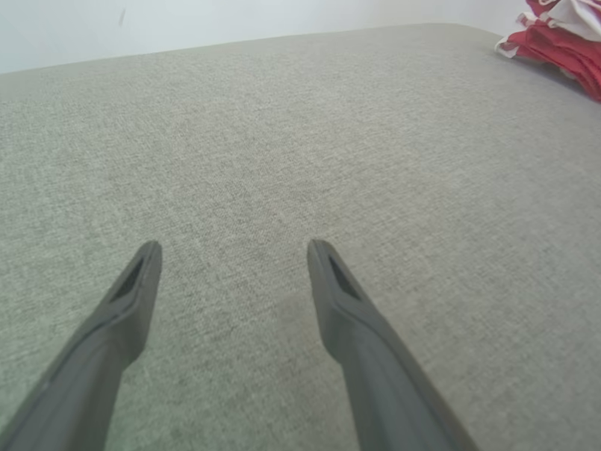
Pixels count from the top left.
the point at <344, 239> or the point at <104, 395> nearer camera ... point at <104, 395>
farther target (the point at <556, 13>, the point at <575, 392>) ... point at <556, 13>
the point at <330, 378> distance from lens (cm) ... 11.0
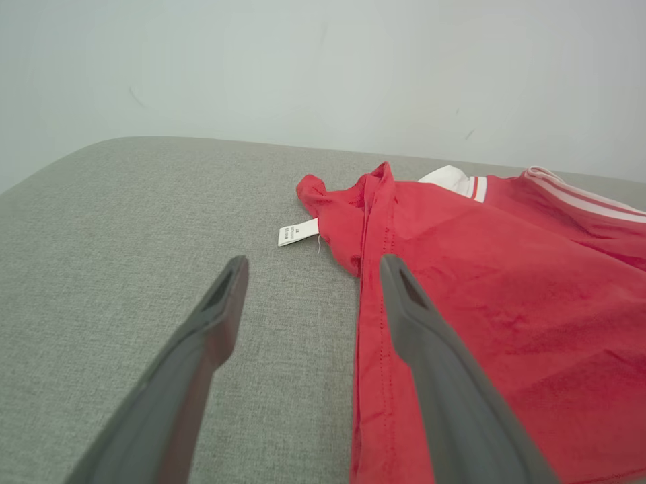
the point at <447, 35> or the point at <272, 379> nearer camera ... point at <272, 379>
farther target (the point at <597, 383>, the point at <73, 212>) ... point at <73, 212>
the point at <642, 83> distance from lens (cm) ... 53.7
